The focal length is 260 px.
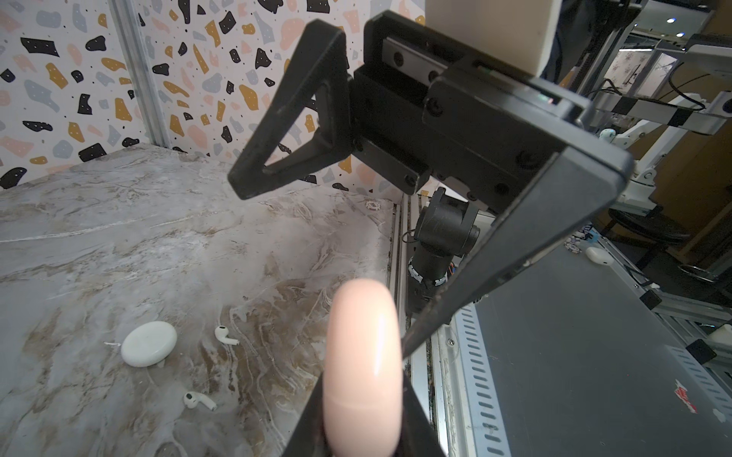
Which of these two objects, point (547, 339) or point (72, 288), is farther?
point (547, 339)

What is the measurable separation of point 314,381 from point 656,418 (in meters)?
0.458

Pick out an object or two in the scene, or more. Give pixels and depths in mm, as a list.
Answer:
- closed pink charging case (360, 356): 65 mm
- closed white case (149, 343): 285 mm

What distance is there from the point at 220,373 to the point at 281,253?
0.206 meters

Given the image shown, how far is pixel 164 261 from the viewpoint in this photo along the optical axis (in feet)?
1.311

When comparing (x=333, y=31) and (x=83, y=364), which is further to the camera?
(x=83, y=364)

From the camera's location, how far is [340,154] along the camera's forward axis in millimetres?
159

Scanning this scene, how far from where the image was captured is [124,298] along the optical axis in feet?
1.120

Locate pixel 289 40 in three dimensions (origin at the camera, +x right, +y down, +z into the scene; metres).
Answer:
(-0.169, -0.441, 0.603)

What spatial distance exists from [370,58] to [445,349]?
347mm

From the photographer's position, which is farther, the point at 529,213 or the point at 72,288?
the point at 72,288

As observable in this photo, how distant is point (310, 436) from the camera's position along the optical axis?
0.216 feet

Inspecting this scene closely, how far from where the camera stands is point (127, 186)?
535mm

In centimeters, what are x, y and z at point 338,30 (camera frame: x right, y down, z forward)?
(-1.0, -8.5, 11.0)

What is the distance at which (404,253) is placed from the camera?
516 millimetres

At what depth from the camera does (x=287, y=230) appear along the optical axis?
510 mm

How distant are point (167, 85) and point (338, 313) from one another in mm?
894

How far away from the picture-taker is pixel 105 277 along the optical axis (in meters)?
0.361
